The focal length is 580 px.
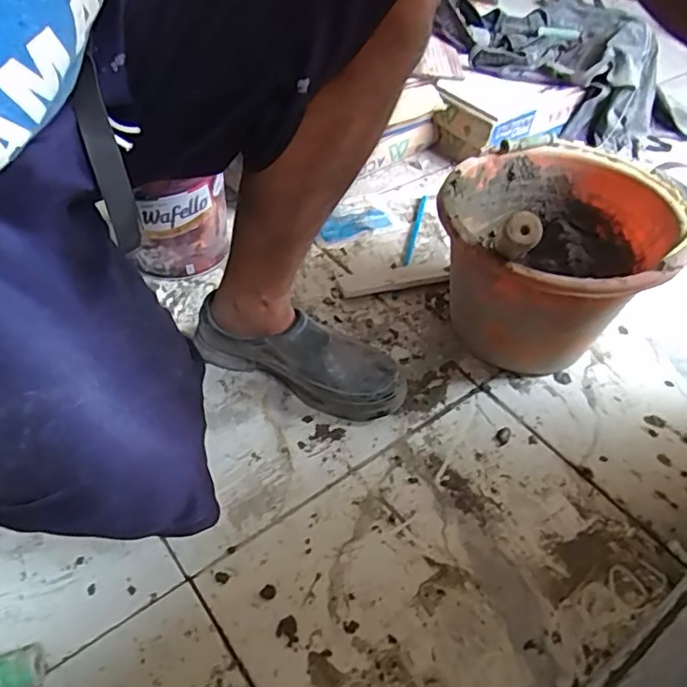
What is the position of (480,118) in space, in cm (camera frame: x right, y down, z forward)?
(24.7, -40.4, 103.6)

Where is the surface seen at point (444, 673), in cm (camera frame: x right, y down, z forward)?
(8.8, 28.8, 50.3)

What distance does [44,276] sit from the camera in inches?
14.07

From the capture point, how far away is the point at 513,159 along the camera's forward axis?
0.761 metres

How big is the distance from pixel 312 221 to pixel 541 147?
1.247ft

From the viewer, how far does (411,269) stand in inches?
34.66

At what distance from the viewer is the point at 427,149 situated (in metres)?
1.142

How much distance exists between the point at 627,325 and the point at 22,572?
82.7 cm

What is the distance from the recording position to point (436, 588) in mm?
552

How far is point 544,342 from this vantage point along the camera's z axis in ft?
2.329

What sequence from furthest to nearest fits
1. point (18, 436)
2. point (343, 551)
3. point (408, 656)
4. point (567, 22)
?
1. point (567, 22)
2. point (343, 551)
3. point (408, 656)
4. point (18, 436)

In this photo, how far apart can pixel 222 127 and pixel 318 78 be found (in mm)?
104

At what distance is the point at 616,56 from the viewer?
111.7 centimetres

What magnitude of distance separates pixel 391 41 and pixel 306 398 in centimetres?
40.0

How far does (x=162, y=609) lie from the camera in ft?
1.726

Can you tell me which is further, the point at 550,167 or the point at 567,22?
the point at 567,22

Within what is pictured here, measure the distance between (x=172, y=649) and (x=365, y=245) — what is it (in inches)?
24.54

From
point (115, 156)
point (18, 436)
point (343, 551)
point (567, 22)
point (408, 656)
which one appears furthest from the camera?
point (567, 22)

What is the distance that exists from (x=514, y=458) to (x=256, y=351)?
321 millimetres

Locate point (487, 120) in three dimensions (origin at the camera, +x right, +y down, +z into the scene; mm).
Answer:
(260, -402, 1037)

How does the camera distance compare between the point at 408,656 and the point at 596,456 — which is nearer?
the point at 408,656

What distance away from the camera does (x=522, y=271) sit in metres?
0.583

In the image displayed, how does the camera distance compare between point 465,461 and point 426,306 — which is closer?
point 465,461
